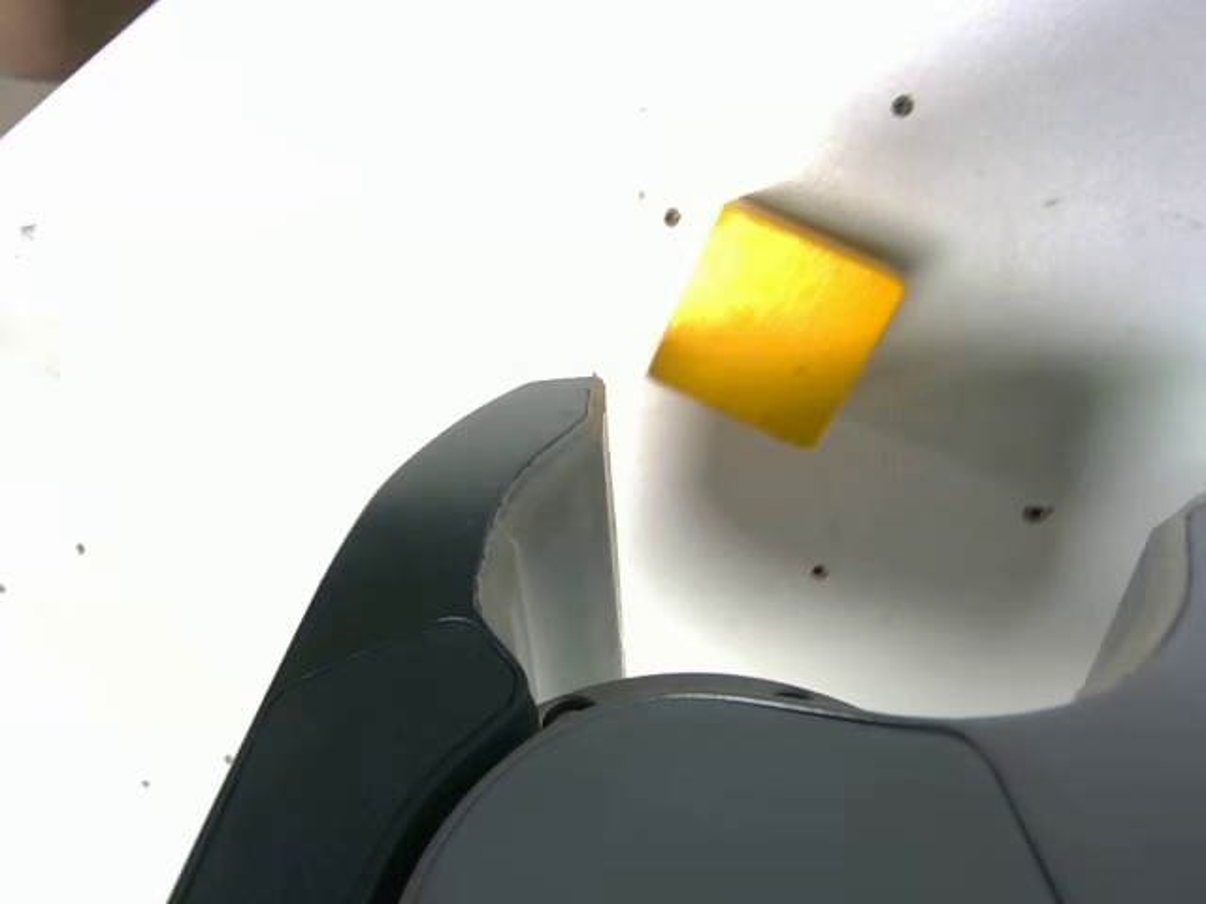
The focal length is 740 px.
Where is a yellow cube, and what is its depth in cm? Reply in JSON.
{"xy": [777, 322], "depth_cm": 15.1}
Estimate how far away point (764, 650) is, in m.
0.22
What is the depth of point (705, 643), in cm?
22.7
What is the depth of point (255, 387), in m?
0.24
